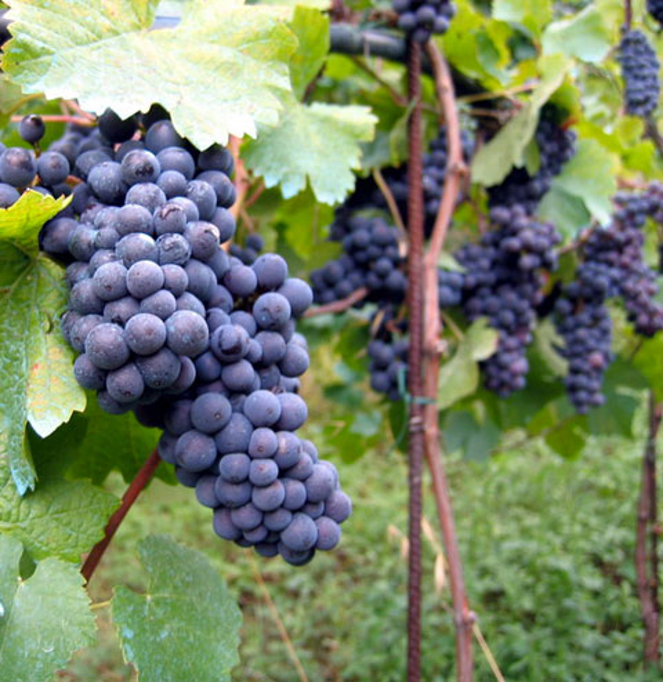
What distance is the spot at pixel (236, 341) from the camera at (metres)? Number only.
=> 0.448
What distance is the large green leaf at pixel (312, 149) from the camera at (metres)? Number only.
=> 0.592
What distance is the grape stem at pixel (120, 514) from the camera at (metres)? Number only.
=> 0.501
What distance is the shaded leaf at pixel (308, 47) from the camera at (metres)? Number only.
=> 0.616
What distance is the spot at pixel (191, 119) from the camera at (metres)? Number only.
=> 0.470
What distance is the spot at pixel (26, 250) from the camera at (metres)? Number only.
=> 0.463
